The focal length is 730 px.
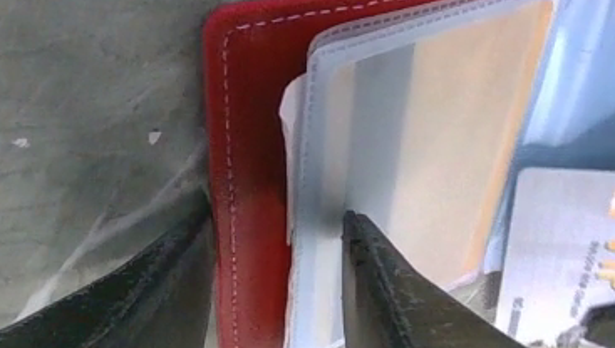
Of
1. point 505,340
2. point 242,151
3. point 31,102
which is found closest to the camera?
point 505,340

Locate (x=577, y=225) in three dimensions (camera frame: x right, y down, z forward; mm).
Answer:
(71, 13, 191)

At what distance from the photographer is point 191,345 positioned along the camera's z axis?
14.1cm

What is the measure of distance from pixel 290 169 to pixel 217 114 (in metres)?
0.022

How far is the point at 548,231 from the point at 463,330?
0.379 ft

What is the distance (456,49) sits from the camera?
143 millimetres

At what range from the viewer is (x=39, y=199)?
0.128 meters

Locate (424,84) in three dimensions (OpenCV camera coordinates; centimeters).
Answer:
(2.4, -1.8, 14.5)

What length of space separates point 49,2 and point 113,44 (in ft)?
0.041

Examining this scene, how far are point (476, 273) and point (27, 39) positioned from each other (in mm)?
138

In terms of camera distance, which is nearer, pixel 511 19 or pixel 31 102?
pixel 31 102

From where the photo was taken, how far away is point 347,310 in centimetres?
13.7

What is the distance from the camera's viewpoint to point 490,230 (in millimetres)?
190

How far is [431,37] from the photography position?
0.454 ft

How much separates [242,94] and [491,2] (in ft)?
0.173

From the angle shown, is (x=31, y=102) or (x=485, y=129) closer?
(x=31, y=102)

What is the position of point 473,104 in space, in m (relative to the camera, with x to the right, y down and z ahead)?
(0.036, -0.015, 0.155)

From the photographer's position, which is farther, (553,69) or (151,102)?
(553,69)

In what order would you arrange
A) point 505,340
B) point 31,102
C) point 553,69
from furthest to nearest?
point 553,69 > point 31,102 > point 505,340

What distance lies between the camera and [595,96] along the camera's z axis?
17.0 centimetres

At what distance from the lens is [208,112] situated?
130mm

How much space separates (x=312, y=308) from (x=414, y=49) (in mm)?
69

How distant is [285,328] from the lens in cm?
18.2
